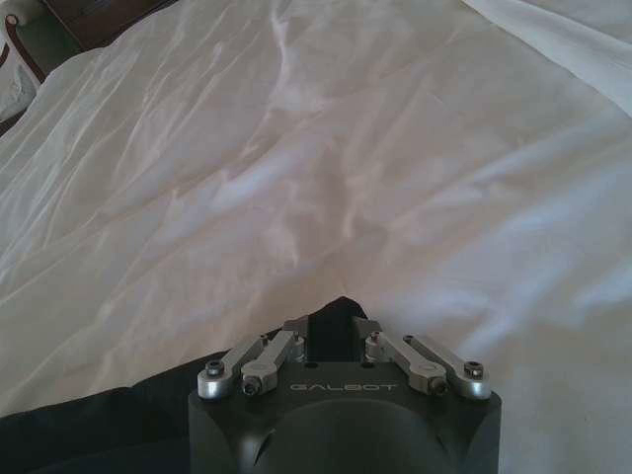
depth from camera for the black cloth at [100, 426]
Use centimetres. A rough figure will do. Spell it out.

Twenty-six centimetres.

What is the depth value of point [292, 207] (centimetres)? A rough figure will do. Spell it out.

Thirty-four centimetres.

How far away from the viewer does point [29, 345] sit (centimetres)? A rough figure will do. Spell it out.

Thirty-six centimetres.

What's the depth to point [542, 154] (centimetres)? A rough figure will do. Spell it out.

Twenty-five centimetres.

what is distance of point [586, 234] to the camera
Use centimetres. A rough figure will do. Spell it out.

Twenty-one centimetres.

